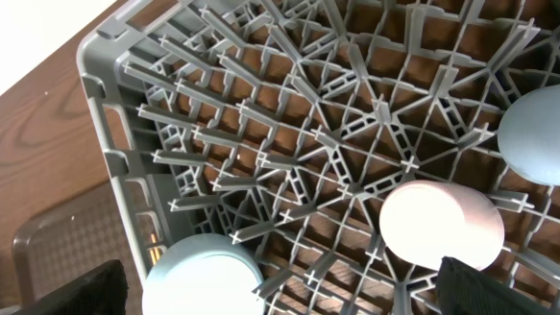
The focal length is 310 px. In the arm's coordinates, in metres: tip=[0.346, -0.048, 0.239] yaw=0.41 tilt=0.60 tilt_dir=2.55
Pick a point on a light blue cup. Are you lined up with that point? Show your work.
Light blue cup: pixel (547, 129)
Going straight down, the gripper lands at: (366, 220)
Error right in the picture ≈ 0.122 m
Error up in the picture ≈ 0.068 m
Picture right, in the arm's axes = (cos(yaw), sin(yaw)) = (cos(0.41), sin(0.41)) = (0.917, 0.399)
Picture up, in the arm's axes = (-sin(yaw), cos(yaw)) = (-0.399, 0.917)
Move = error right · picture right + error up · picture up = 0.122 · (0.917, 0.399) + 0.068 · (-0.399, 0.917) = (0.085, 0.111) m
Target = tip + move = (0.346, -0.048) + (0.085, 0.111) = (0.431, 0.063) m
Distance to move = √(0.085² + 0.111²) = 0.140 m
Lined up (within 0.02 m)? 0.140 ≥ 0.02, so no
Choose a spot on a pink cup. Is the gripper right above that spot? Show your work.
Pink cup: pixel (439, 219)
Going straight down, the gripper lands at: (366, 220)
Error right in the picture ≈ 0.058 m
Error up in the picture ≈ 0.010 m
Picture right, in the arm's axes = (cos(yaw), sin(yaw)) = (cos(0.41), sin(0.41)) = (0.917, 0.399)
Picture up, in the arm's axes = (-sin(yaw), cos(yaw)) = (-0.399, 0.917)
Move = error right · picture right + error up · picture up = 0.058 · (0.917, 0.399) + 0.010 · (-0.399, 0.917) = (0.049, 0.032) m
Target = tip + move = (0.346, -0.048) + (0.049, 0.032) = (0.395, -0.016) m
Distance to move = √(0.049² + 0.032²) = 0.059 m
Lined up (within 0.02 m)? 0.059 ≥ 0.02, so no
